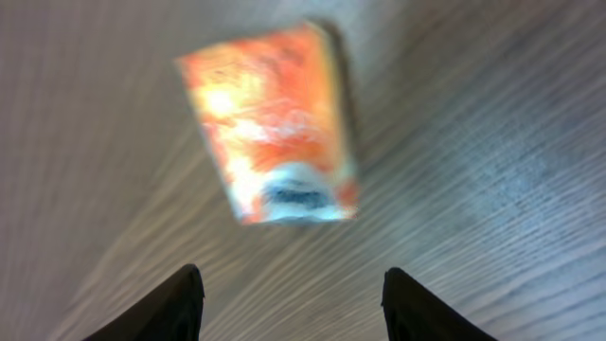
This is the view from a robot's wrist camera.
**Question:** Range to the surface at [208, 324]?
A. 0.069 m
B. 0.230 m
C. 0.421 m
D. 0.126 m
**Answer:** B

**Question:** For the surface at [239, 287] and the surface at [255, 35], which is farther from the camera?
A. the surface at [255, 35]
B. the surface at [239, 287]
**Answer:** B

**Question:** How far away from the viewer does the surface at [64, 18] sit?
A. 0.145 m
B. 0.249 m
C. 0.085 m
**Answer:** A

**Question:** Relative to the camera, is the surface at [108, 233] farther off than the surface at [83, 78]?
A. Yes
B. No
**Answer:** A

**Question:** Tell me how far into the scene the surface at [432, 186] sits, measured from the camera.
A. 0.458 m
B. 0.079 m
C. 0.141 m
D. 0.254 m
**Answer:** C

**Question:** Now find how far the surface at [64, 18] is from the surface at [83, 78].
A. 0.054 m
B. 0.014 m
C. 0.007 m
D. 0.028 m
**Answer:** D

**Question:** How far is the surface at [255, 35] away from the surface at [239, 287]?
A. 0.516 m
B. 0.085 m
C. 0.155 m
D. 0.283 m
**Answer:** C

